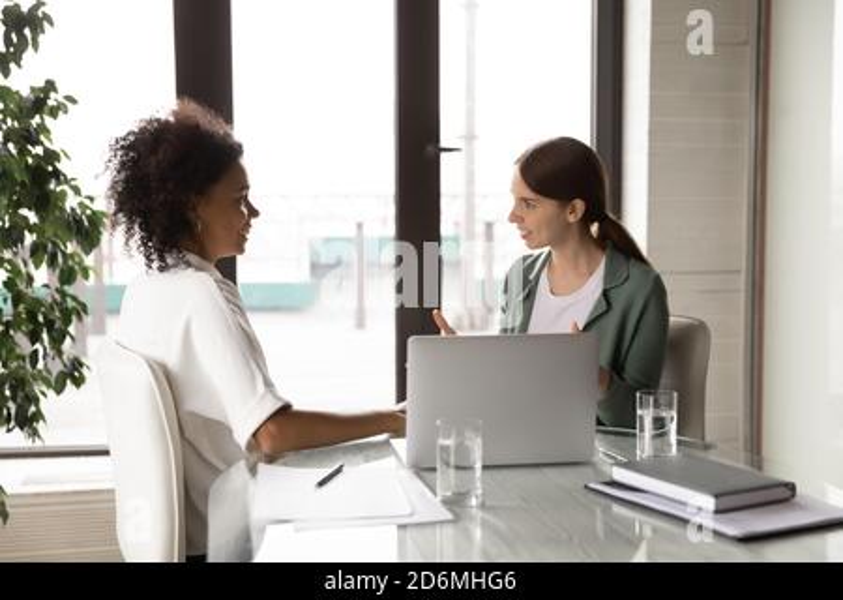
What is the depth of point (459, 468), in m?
1.233
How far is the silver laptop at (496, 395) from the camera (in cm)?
134.2
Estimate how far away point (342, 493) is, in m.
1.227
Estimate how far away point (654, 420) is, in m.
1.485
